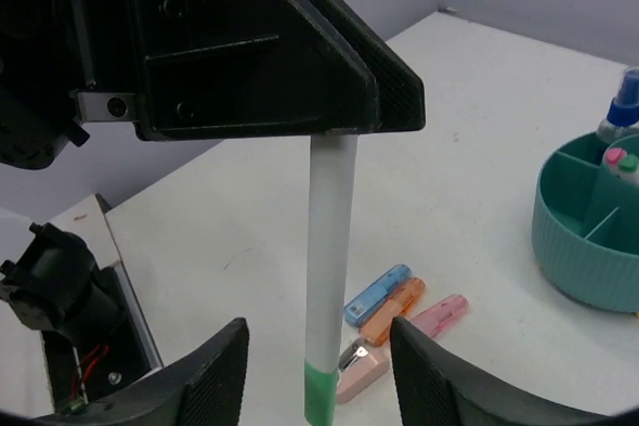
Input: Keeping the gripper fixed, which way in the image must the pink marker located at column 443, row 314 be moved to line up with it: left or right?
Output: Left.
Input: To place the blue marker located at column 360, row 309 at the pink cap located at column 614, row 154, which direction across the image would it travel, left or right?
Output: Right.
Input: Should the orange marker located at column 376, row 330 be moved right in order to line up with the stationary gripper? Return a boolean.
Output: False
Input: To get to the pink cap located at column 614, row 154, does the blue marker located at column 360, row 309 need to travel up or down in the frame?
Output: Up.
Input: Does a 8 cm forward stroke of the gripper carry the fingertips past the orange marker located at column 376, row 330? Return a boolean.
Output: False
Input: Say whether the orange marker located at column 376, row 330 appears up or down from the pink cap located at column 614, row 154 in the image.
Output: Down.
